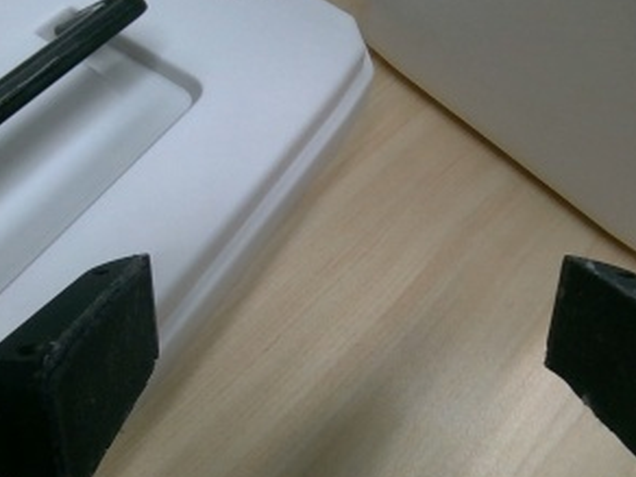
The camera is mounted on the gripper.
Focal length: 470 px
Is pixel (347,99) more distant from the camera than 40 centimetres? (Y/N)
N.
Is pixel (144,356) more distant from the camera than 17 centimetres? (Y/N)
N.
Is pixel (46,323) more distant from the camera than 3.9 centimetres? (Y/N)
Y.
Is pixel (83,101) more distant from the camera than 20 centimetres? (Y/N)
N.
